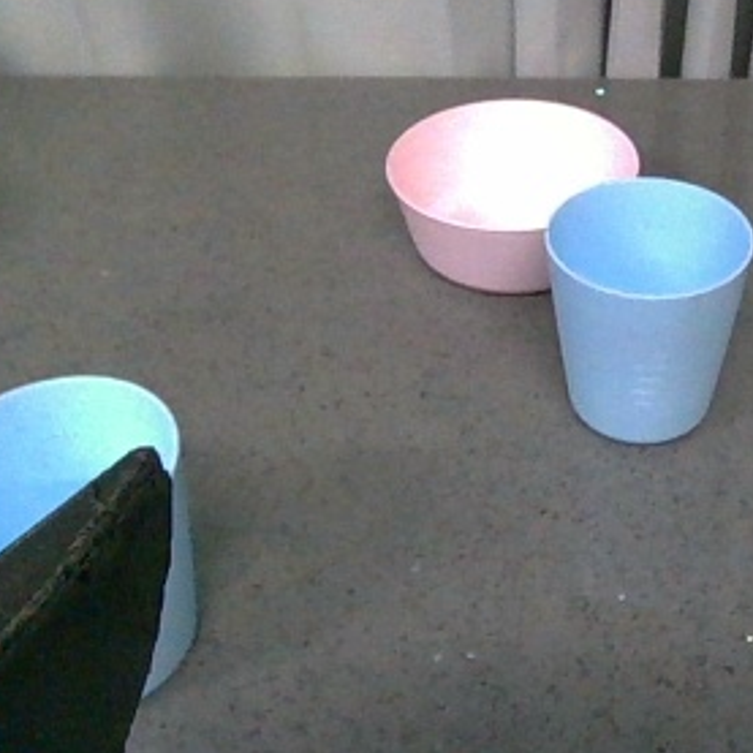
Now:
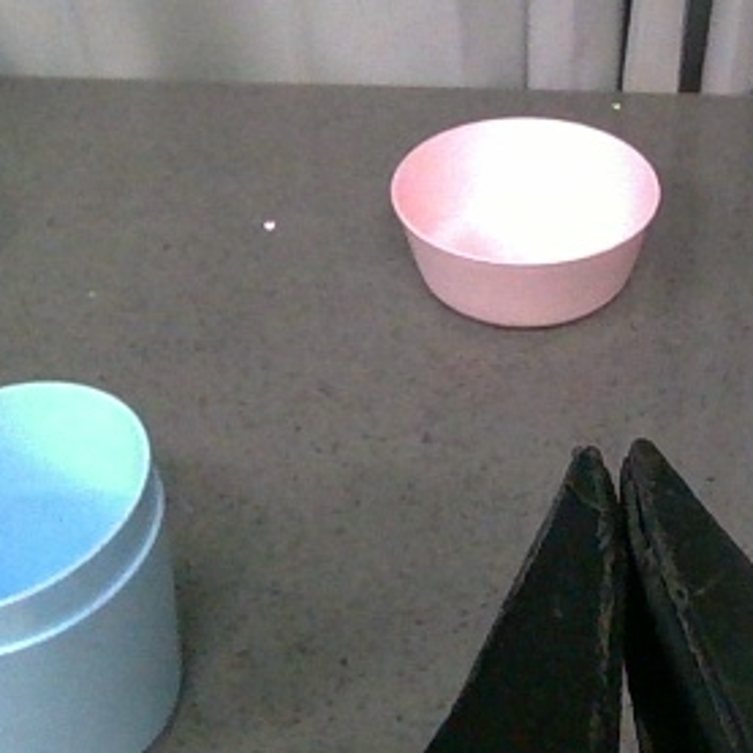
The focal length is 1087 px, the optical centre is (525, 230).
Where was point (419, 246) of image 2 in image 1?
[414, 219]
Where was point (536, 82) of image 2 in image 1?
[523, 71]
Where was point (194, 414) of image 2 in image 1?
[205, 378]
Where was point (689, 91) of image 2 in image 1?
[669, 75]
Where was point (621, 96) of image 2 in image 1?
[604, 82]
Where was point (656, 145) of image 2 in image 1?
[638, 125]
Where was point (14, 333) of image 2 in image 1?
[33, 309]
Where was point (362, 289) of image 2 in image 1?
[361, 263]
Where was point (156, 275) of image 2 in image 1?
[165, 255]
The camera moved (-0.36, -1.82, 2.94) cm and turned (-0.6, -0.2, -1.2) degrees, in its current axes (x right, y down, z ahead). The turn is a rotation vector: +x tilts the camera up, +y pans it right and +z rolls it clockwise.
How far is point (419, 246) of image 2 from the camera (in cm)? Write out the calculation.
Same point in image 1: (414, 219)
Lens distortion: small
Corrected for the turn = (414, 219) rotated by (0.6, 0.2, 1.2) degrees = (418, 205)
Shift in y = 205 - 246 = -41 px
Pixels from centre = 205 - 230 = -25 px
Depth = (focal length × move down - pixels from centre × move ahead) / shift = (1087 × (-1.82) - (-25) × 2.94) / (-41) = (-1978.34 - (-73.5)) / (-41) = -1904.84 / (-41) = 46.5 cm
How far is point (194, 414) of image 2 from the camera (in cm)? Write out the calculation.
Same point in image 1: (205, 378)
Lens distortion: small
Corrected for the turn = (205, 378) rotated by (0.6, 0.2, 1.2) degrees = (207, 360)
Shift in y = 360 - 414 = -54 px
Pixels from centre = 360 - 230 = 130 px
Depth = (focal length × move down - pixels from centre × move ahead) / shift = (1087 × (-1.82) - 130 × 2.94) / (-54) = (-1978.34 - 382.2) / (-54) = -2360.54 / (-54) = 43.7 cm
